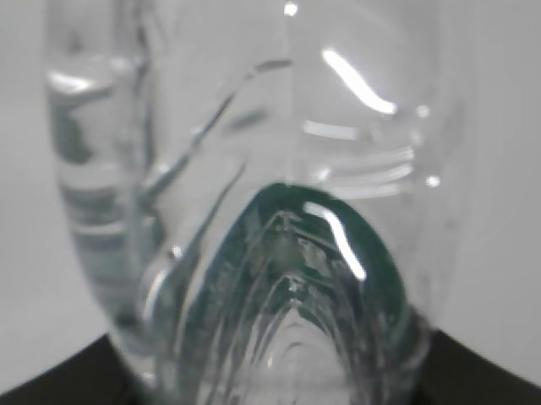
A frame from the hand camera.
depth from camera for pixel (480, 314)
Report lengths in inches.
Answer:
It's 10.8 in away.
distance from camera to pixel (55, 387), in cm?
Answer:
It's 6.2 cm away.
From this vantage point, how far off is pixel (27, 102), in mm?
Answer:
Maybe 276 mm.
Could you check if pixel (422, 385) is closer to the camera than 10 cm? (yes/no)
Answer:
Yes.
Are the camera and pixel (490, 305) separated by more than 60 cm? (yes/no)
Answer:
No.
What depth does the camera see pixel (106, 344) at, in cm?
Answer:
Close to 7.7 cm.
